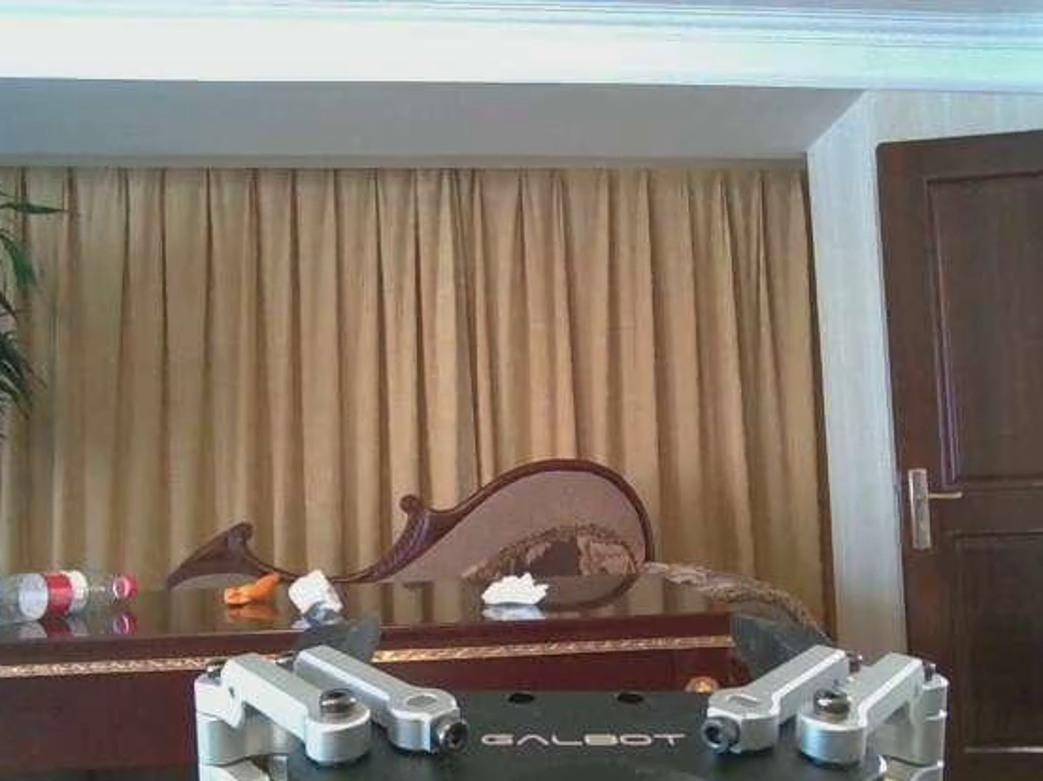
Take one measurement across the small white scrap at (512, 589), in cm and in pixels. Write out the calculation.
Real size ≈ 8.4 cm
Edges: (485, 589), (547, 589)
Size in pixels = 547 - 485 = 62 px
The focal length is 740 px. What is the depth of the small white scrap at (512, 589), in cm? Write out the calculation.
Distance from the camera = focal length · real size / size in pixels = 740 · 8.4 / 62 = 100.3 cm
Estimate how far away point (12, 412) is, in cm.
288.8
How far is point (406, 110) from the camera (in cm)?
248.7
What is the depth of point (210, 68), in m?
2.234
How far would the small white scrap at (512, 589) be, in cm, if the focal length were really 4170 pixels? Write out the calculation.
Distance from the camera = focal length · real size / size in pixels = 4170 · 8.4 / 62 = 565.0 cm
